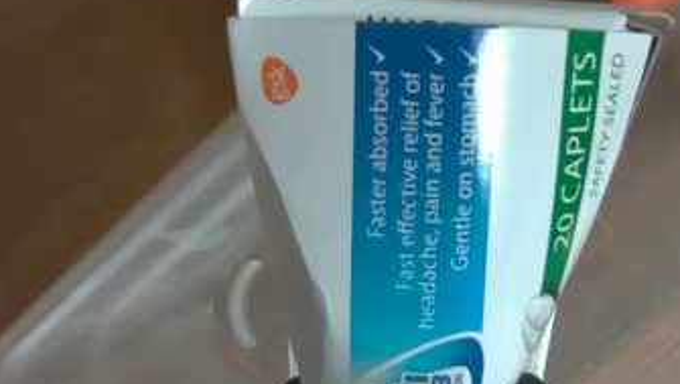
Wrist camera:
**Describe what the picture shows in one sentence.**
A close-up, sideways view of a white, blue and green GSK medicine box labelled 20 caplets, with a blurry clear plastic object and a brown surface behind it.

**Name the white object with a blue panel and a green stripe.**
A box of caplets

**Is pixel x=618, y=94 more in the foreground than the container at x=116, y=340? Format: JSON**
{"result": true}

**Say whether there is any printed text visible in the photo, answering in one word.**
Yes

